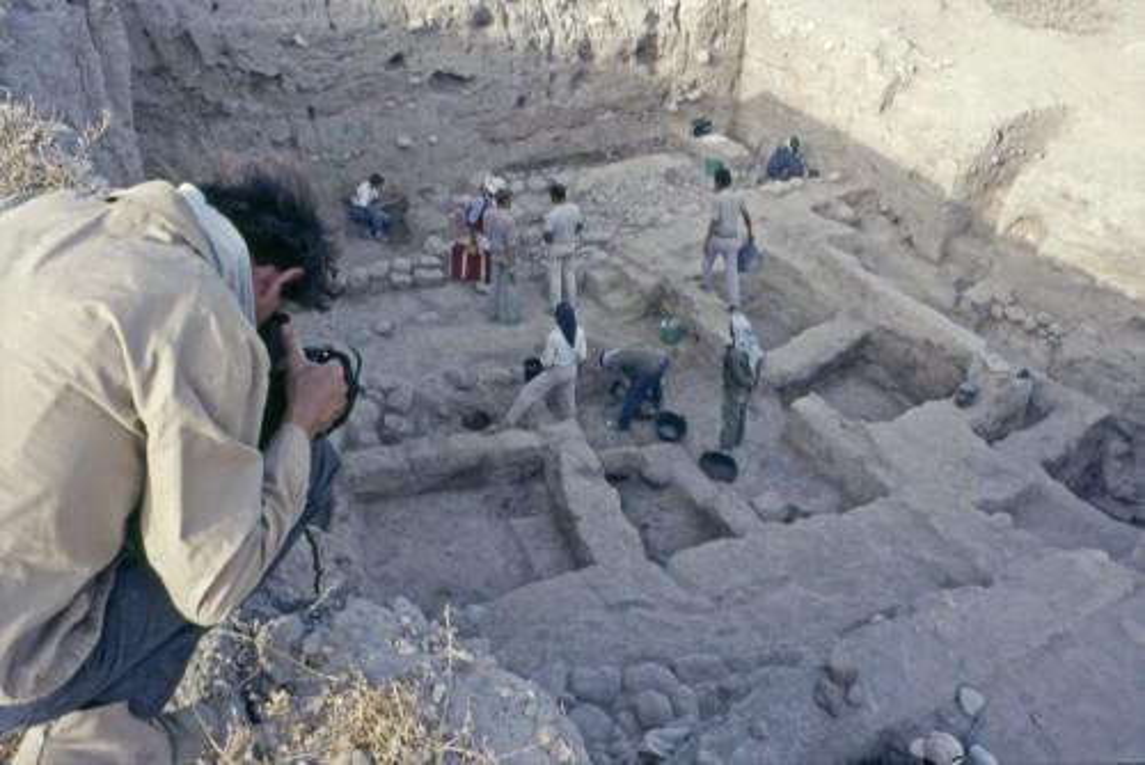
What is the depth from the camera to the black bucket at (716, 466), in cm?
757.4
